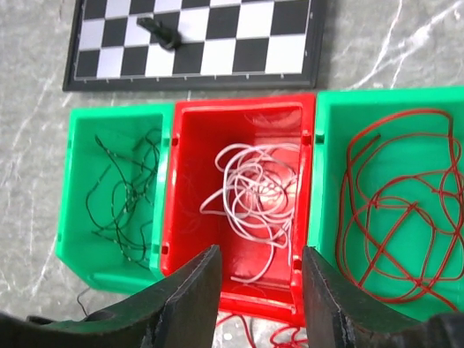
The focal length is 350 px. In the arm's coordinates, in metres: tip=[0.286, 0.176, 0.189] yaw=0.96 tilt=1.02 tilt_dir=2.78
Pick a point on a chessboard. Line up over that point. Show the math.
Chessboard: pixel (240, 43)
Spot straight below the gripper: (335, 249)
Offset right in the image ≈ -0.090 m
Offset up in the image ≈ 0.198 m
Image right, in the arm's axes = (cos(yaw), sin(yaw)) = (cos(0.96), sin(0.96)) = (0.574, 0.819)
Image up, in the arm's axes = (-sin(yaw), cos(yaw)) = (-0.819, 0.574)
Move = offset right × image right + offset up × image up = -0.090 × (0.574, 0.819) + 0.198 × (-0.819, 0.574) = (-0.214, 0.040) m
Target = tip + move = (0.286, 0.176) + (-0.214, 0.040) = (0.072, 0.216) m
Distance to move = √((-0.214)² + 0.040²) = 0.218 m
Lined up already (within 0.02 m)? 0.218 ≥ 0.02, so no
